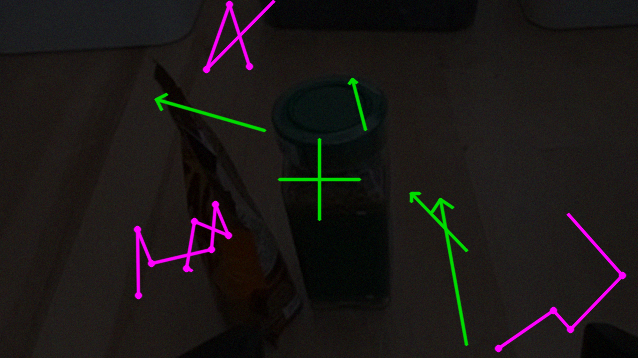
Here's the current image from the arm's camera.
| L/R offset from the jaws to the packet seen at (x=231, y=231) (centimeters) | left 6.4 |
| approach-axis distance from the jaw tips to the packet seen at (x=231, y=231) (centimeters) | 10.4 |
